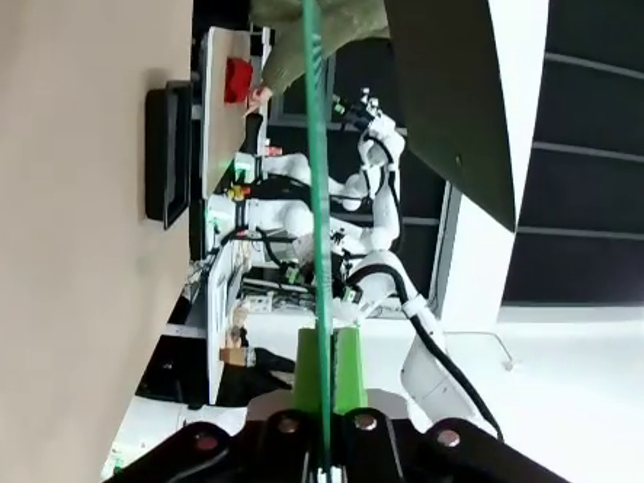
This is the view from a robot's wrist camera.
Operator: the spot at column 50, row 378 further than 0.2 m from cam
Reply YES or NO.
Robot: YES
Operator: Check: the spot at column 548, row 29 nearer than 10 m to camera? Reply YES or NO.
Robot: YES
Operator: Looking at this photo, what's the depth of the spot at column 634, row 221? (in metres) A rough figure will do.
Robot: 5.1 m
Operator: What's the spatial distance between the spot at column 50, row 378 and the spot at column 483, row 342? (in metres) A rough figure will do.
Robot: 5.1 m
